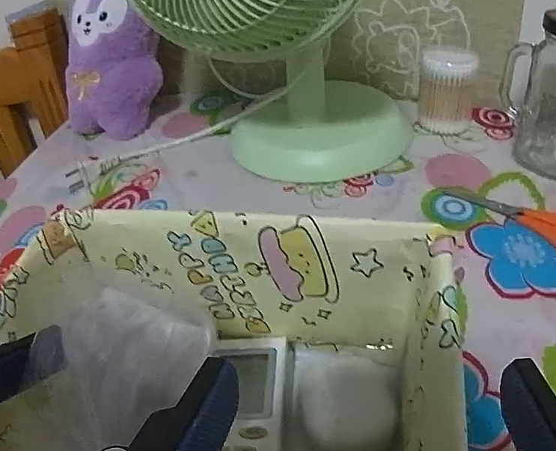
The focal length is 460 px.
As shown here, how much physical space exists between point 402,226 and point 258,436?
4.40 inches

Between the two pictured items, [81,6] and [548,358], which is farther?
[81,6]

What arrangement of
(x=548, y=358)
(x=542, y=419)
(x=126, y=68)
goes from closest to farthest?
(x=542, y=419), (x=548, y=358), (x=126, y=68)

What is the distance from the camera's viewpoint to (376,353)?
0.732 feet

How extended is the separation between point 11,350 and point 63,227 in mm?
93

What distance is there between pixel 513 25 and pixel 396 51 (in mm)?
131

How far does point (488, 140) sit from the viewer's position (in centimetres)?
40.7

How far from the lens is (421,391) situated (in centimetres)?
14.3

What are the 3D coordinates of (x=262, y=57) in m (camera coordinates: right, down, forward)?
(-0.015, -0.123, 0.323)

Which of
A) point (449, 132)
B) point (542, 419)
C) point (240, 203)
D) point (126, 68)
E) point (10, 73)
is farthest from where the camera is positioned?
point (10, 73)

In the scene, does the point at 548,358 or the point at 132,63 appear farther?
the point at 132,63

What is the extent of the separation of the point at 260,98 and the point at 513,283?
309 millimetres

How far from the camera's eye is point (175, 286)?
228 millimetres

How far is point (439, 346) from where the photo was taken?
0.140 metres

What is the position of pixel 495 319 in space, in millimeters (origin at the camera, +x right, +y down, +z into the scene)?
(130, 57, 252)

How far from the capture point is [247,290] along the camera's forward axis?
0.722ft

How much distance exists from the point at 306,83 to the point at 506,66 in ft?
0.738

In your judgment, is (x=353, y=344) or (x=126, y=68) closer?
(x=353, y=344)

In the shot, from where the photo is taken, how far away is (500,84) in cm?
44.6

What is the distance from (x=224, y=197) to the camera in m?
0.381

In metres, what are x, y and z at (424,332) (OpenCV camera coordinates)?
(0.053, 0.039, 0.159)

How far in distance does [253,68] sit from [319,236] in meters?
0.387

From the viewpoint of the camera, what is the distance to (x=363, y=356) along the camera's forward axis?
222mm
